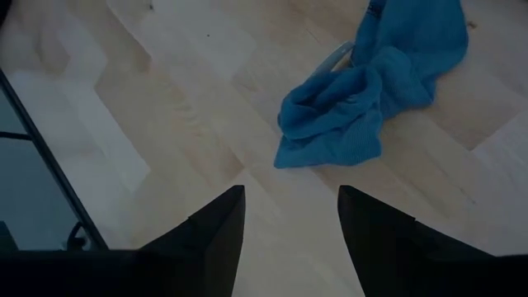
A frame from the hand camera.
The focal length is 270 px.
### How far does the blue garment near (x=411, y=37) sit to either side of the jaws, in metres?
0.083 meters to the right.

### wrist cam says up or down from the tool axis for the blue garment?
Up.

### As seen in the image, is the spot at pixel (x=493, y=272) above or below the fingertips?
Below.

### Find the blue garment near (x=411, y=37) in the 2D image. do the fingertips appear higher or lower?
Lower.

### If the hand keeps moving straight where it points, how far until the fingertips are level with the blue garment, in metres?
0.091 meters.

